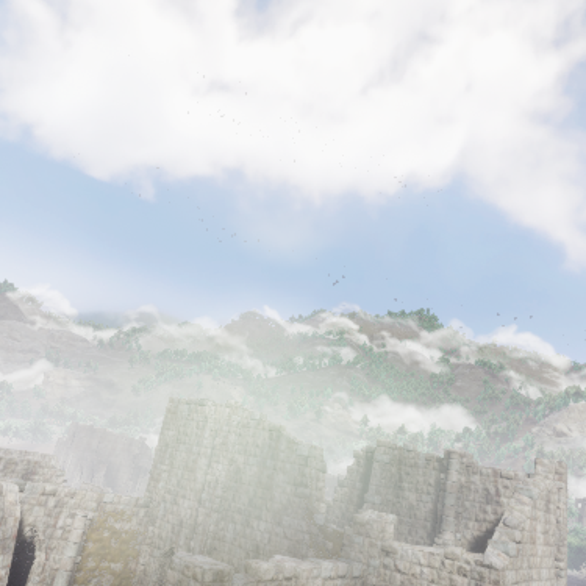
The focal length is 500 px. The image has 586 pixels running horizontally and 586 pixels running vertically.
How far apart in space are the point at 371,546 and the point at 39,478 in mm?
19102

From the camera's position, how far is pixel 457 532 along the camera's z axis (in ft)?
92.6

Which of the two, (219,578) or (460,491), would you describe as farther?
(460,491)

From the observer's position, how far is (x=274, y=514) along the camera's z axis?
977 inches

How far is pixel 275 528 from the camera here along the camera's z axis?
24471mm

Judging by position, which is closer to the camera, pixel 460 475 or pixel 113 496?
pixel 113 496

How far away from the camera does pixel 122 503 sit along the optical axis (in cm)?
2782

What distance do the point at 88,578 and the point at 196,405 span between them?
1033 centimetres

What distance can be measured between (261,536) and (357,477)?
1011 centimetres

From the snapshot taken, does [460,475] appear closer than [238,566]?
No

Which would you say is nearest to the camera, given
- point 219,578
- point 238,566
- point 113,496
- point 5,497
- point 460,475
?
point 219,578

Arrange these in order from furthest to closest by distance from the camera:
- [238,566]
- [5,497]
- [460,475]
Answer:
1. [460,475]
2. [238,566]
3. [5,497]

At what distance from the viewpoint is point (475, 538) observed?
2782cm

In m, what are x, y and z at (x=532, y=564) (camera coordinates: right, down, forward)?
(10.19, 11.78, 22.09)

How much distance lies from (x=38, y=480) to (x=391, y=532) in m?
19.8

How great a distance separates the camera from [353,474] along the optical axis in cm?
3332

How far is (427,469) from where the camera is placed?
30736 mm

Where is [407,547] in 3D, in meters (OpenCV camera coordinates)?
(4.57, 10.44, 20.70)

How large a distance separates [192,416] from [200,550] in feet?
24.8

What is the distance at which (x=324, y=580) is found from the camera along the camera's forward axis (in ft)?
60.4

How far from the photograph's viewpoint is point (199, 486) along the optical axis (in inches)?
1114

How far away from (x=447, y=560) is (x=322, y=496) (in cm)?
781

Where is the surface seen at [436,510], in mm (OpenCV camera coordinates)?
(8245, 12740, 29546)
